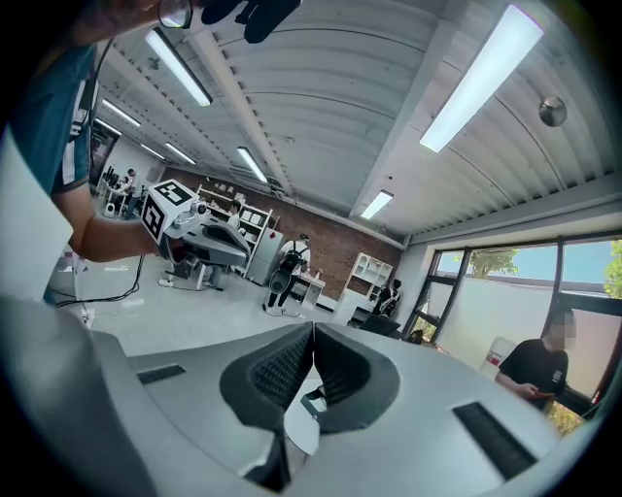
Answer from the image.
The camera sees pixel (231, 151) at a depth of 3.65 m.
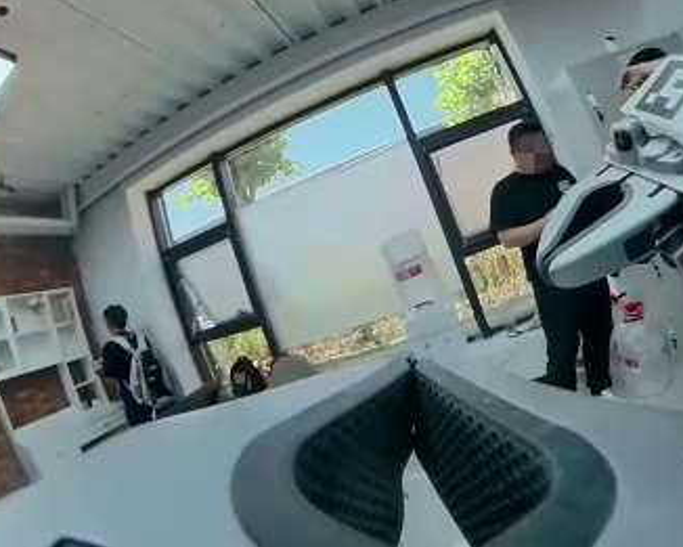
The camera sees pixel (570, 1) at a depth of 1.61 m.
